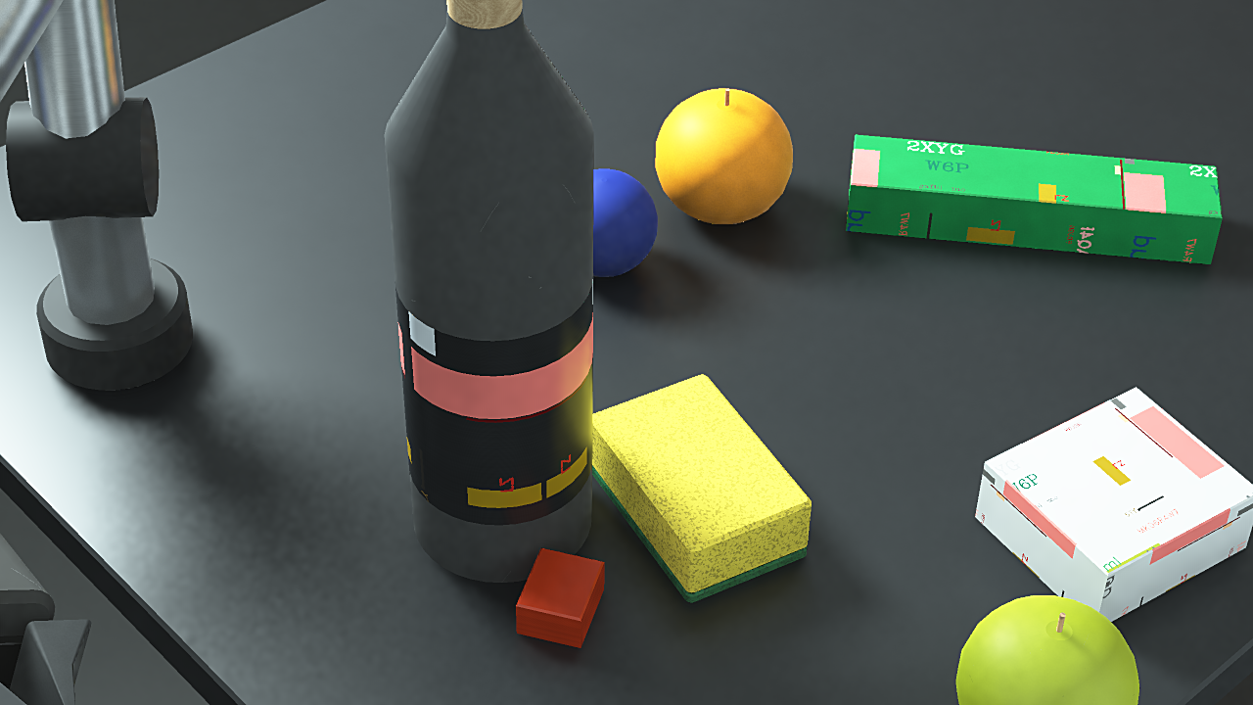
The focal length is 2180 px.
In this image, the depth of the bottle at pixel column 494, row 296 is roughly 92.0 centimeters.
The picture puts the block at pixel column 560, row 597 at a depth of 100.7 centimeters.
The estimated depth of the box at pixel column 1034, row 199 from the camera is 121.0 centimeters.
